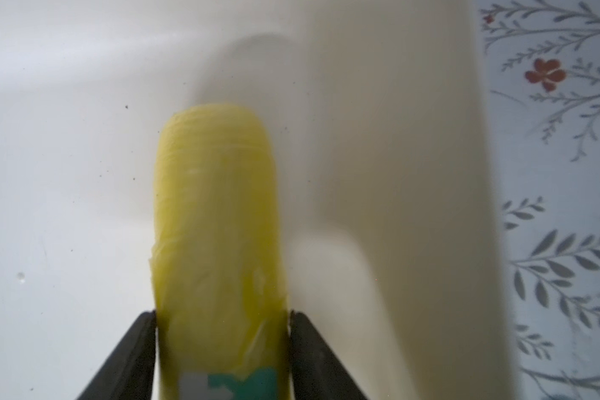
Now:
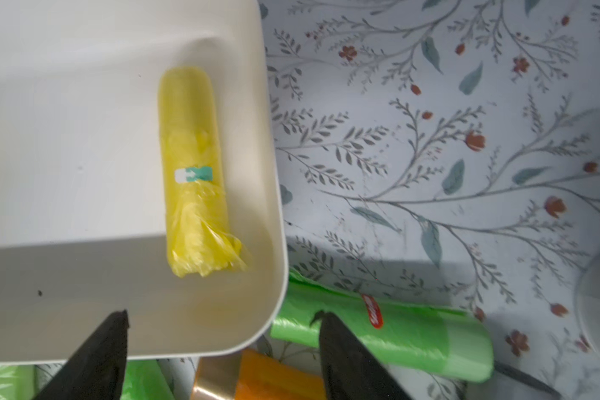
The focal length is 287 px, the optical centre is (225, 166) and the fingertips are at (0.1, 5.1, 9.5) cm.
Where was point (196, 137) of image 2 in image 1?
[240, 298]
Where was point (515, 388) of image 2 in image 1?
out of view
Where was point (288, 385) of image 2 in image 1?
out of view
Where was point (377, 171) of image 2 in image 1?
out of view
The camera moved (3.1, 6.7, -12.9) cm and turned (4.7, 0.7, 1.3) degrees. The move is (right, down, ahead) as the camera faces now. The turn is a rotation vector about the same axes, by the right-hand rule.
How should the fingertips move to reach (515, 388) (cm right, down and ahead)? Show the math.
In image 1: out of view, so can't triangulate
Estimated depth ~ 19.0 cm
Right of the camera ~ 19.2 cm
Down from the camera ~ 13.7 cm
Offset = (right, down, depth) - fingertips = (19.2, 13.7, 19.0) - (0.1, 5.1, 9.5) = (19.1, 8.6, 9.5) cm
Would the fingertips close on that exact spot? no
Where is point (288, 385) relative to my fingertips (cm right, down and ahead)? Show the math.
In image 1: out of view, so can't triangulate
Estimated depth ~ 20.7 cm
Right of the camera ~ 4.6 cm
Down from the camera ~ 14.8 cm
Offset = (right, down, depth) - fingertips = (4.6, 14.8, 20.7) - (0.1, 5.1, 9.5) = (4.5, 9.7, 11.2) cm
Would the fingertips close on that exact spot? no
